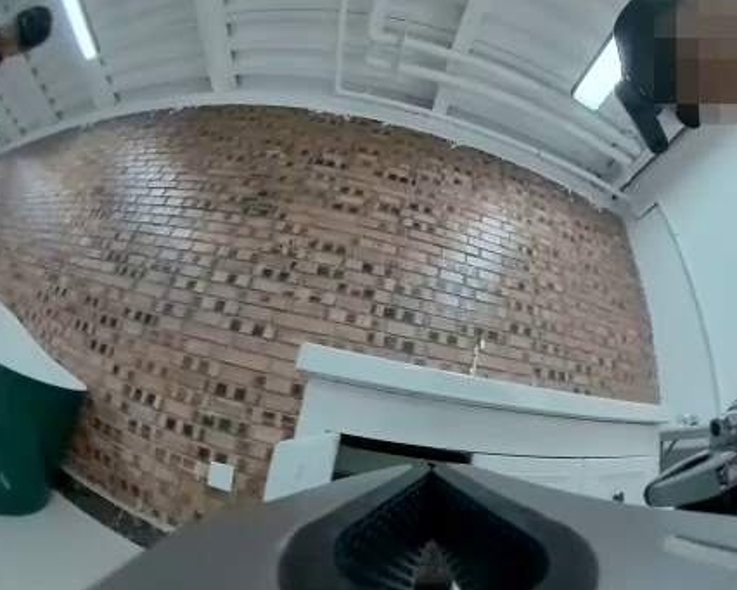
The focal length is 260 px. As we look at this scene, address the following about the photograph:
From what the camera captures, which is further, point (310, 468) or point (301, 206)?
point (301, 206)

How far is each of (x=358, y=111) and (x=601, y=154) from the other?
1993 millimetres

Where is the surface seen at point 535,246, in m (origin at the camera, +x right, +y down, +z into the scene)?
(0.919, -0.307, 1.285)

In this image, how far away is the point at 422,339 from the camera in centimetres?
100.7

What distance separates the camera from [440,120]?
5.376 feet

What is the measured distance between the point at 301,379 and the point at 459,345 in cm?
62.8

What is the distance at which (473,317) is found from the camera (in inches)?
41.79

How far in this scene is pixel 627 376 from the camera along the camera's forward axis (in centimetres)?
94.5

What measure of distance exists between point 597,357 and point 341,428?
135.4cm

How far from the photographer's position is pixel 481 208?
1.372m

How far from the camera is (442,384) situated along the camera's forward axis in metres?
0.436

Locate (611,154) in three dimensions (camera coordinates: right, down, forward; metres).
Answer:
(1.711, -1.168, 1.355)

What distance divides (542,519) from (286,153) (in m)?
1.755

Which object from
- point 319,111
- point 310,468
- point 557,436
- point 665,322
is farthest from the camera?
point 319,111

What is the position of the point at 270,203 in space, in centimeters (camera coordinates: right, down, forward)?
(-48.1, -44.8, 128.8)

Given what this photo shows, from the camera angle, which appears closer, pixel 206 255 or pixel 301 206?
pixel 206 255

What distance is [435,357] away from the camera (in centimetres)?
97.7

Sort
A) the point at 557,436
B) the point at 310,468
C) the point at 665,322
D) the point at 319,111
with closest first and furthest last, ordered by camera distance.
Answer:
the point at 310,468, the point at 557,436, the point at 665,322, the point at 319,111

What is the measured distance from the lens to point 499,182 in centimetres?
150.5

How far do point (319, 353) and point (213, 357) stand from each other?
0.719 meters

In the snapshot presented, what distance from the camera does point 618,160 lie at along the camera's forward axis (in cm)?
135.0

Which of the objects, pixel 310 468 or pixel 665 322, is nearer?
pixel 310 468

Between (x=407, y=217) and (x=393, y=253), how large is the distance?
23.9 cm
